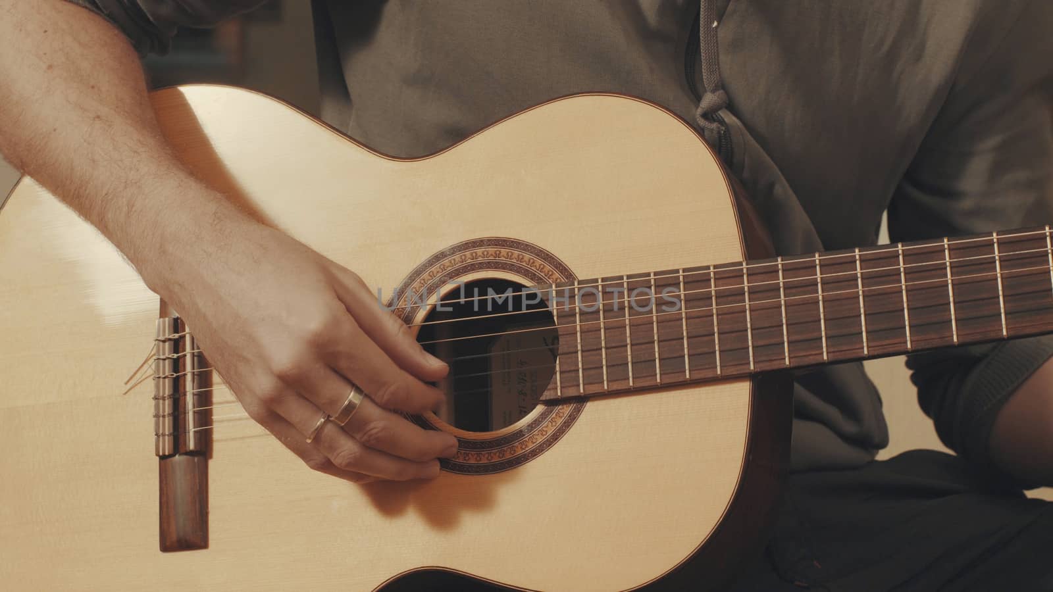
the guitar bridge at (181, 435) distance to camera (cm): 50.6
